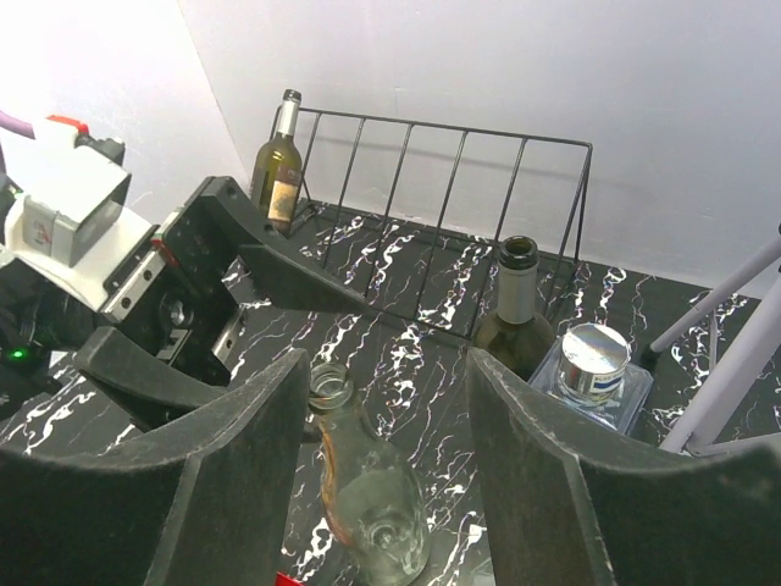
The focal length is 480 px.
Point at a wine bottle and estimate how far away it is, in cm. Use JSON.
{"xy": [275, 183], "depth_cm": 75.5}
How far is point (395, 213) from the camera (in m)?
0.89
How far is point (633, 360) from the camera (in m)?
0.60
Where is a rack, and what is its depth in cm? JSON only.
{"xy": [427, 235], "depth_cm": 83.8}
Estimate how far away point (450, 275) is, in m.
0.76
